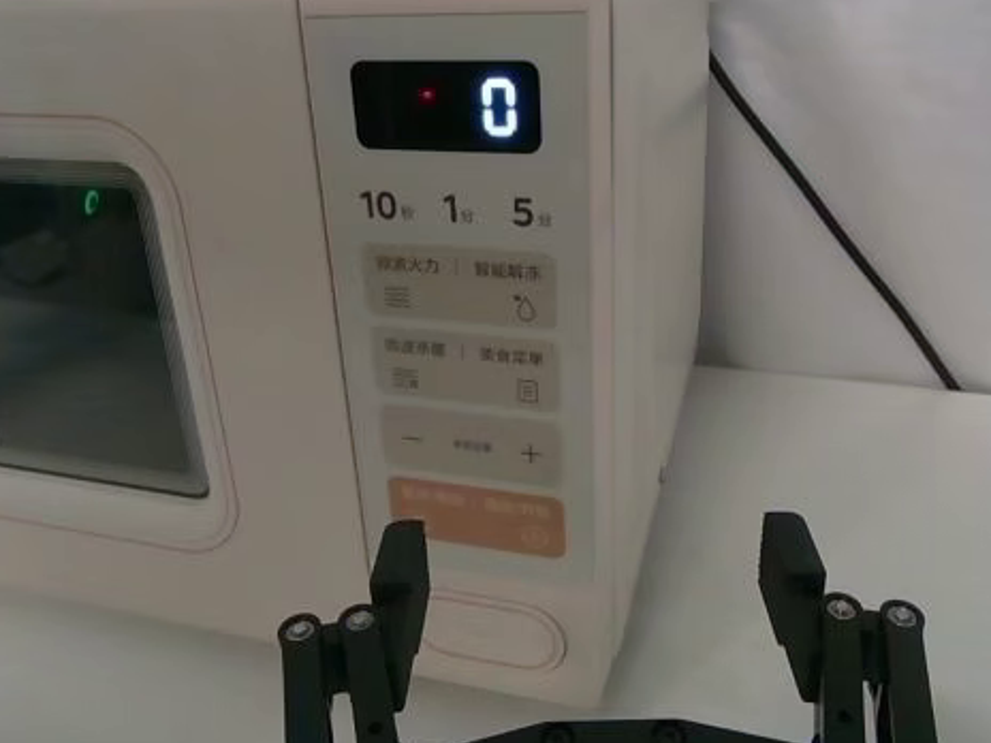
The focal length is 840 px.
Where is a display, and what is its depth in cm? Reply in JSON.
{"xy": [500, 105], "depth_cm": 21.9}
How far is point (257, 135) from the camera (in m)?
0.24
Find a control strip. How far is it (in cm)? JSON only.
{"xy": [460, 312], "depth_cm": 24.3}
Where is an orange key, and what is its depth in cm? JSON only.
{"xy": [481, 519], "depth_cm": 26.7}
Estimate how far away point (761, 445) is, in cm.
47.2
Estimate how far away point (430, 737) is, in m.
0.29
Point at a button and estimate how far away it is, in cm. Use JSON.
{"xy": [492, 633], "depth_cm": 28.3}
